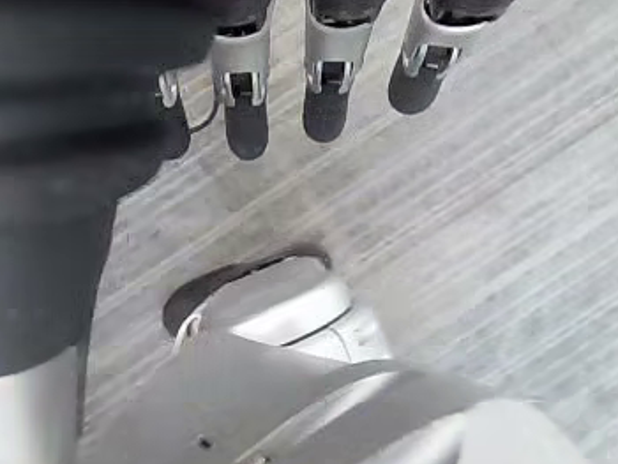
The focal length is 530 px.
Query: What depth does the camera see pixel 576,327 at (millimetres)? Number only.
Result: 666
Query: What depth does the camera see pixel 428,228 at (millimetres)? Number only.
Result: 643
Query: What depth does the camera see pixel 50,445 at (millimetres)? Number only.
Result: 63
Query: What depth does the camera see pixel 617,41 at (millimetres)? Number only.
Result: 700
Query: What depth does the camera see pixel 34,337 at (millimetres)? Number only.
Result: 54
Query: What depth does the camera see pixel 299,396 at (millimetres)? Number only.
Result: 131
